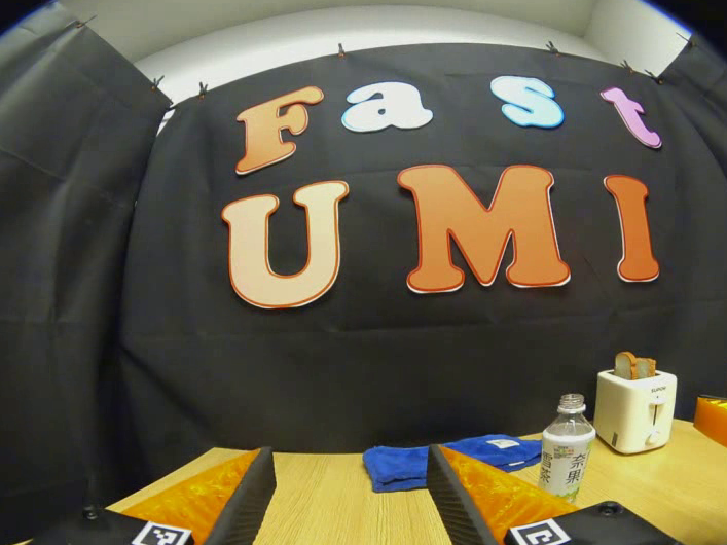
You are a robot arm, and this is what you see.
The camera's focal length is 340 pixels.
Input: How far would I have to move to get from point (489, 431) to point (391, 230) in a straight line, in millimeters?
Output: Around 500 mm
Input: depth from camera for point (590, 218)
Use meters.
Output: Around 0.614 m
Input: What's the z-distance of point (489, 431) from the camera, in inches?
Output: Around 21.4 in
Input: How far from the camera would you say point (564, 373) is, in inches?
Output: Around 21.5 in
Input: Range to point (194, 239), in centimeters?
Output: Around 73.6 cm
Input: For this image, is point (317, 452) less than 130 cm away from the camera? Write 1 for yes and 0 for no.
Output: 1
